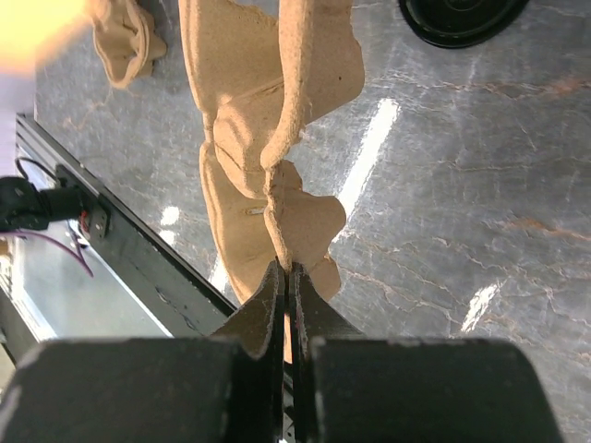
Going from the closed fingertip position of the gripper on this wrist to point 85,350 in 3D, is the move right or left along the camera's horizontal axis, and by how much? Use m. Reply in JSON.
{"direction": "left", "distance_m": 0.018}

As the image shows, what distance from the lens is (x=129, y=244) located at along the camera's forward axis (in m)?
0.616

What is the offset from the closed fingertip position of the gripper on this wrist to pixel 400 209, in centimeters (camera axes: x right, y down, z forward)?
(10.0, -3.3, 18.5)

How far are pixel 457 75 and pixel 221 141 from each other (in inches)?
9.00

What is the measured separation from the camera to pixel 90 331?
0.773m

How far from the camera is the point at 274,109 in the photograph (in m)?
0.133

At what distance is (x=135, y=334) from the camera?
25.95 inches

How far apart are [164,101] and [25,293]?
82.6cm

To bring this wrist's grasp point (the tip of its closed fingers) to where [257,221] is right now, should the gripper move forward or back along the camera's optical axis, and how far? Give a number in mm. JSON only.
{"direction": "forward", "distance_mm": 45}

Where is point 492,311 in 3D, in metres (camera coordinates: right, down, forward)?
(0.168, 0.075, 0.303)

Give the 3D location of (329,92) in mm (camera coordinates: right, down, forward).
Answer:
(12, -44, 122)

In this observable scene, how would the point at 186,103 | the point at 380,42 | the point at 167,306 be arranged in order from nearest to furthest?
1. the point at 380,42
2. the point at 186,103
3. the point at 167,306

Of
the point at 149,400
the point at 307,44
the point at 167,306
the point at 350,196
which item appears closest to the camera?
the point at 149,400

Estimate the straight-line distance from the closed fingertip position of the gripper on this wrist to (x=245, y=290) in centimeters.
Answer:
6.0

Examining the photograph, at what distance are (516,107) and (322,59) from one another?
22.3 centimetres

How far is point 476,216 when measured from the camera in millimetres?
298

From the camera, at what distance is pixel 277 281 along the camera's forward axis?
120mm

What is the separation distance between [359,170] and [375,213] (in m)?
0.045

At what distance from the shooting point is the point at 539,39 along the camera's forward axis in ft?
0.831

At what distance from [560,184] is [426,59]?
14.2 centimetres

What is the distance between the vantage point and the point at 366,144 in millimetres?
342

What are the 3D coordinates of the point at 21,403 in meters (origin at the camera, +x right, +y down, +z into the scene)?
(-0.023, 0.016, 0.031)

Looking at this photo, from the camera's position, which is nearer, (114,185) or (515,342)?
(515,342)

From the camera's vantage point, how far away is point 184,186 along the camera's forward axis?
0.509m

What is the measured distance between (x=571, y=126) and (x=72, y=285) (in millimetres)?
895

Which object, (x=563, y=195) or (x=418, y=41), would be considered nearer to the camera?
(x=563, y=195)
